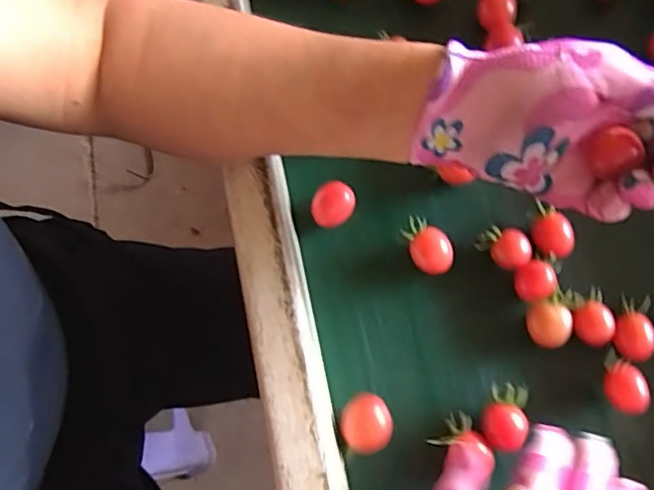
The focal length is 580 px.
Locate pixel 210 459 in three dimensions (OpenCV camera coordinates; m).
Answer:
(-0.174, 0.323, 0.870)

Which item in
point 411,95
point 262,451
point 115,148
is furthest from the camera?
point 115,148

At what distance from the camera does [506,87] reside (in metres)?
0.263

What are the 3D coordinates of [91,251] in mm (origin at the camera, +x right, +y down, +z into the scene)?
(-216, 6, 535)

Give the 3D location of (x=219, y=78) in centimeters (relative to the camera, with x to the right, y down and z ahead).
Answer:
(-5.8, -9.1, 31.6)

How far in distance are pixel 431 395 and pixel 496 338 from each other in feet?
0.185

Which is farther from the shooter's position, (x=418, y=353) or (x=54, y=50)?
(x=418, y=353)

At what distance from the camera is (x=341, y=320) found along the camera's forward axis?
39.5 cm

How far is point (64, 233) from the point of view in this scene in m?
0.545

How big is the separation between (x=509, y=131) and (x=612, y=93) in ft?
0.155

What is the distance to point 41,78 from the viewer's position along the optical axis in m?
0.306

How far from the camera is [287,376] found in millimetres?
322

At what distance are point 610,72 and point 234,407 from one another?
2.598 ft

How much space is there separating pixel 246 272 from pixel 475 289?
153mm

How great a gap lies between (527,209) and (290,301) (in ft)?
0.551

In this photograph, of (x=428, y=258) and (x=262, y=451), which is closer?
(x=428, y=258)

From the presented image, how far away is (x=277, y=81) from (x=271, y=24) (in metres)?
0.039

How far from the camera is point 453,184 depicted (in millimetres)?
395

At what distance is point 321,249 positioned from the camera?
40.0 centimetres

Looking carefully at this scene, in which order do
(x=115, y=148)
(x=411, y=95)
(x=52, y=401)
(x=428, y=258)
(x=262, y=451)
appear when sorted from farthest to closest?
(x=115, y=148) → (x=262, y=451) → (x=428, y=258) → (x=52, y=401) → (x=411, y=95)

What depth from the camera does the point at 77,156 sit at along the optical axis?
3.367 feet

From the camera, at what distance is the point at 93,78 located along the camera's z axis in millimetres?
328

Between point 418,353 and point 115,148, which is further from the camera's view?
point 115,148
